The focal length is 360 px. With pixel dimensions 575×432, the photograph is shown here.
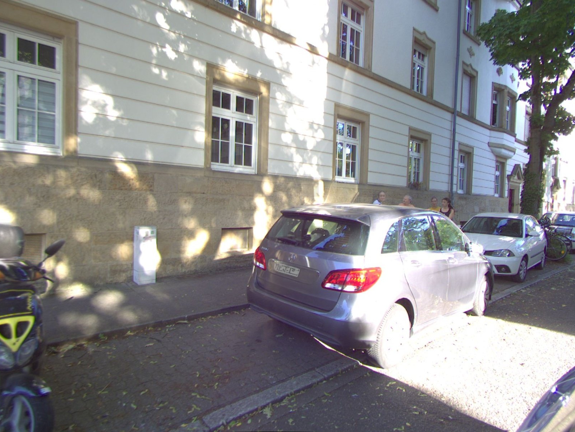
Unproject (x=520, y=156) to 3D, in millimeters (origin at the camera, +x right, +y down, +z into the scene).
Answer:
(12482, -3073, 19656)

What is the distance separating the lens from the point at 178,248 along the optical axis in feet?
21.3

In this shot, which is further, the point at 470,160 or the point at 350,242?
the point at 470,160

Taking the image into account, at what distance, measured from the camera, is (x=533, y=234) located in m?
8.60

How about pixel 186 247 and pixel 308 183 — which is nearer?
pixel 186 247

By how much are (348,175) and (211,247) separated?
4872 millimetres

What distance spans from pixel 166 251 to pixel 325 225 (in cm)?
371

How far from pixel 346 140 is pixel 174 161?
534 centimetres

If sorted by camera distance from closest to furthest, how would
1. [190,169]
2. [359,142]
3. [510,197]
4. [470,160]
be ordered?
[190,169], [359,142], [470,160], [510,197]

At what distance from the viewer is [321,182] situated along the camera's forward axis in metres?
9.10

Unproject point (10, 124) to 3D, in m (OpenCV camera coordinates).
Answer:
(-3.98, -1.27, 4.97)

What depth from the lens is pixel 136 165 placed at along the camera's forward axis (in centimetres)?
593

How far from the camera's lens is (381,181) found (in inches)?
432

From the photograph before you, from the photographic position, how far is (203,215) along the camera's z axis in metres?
6.84

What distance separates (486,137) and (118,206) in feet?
53.1

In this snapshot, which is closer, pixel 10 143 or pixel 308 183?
pixel 10 143

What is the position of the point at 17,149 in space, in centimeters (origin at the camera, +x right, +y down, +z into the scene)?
(-390, -92, 500)

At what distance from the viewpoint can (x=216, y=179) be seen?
22.9 ft

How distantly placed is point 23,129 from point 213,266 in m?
3.81

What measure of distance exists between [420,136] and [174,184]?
9.57 meters

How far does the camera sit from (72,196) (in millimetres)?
5299

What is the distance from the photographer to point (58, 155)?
5.15m

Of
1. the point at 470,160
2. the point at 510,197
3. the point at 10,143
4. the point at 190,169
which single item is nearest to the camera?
the point at 10,143
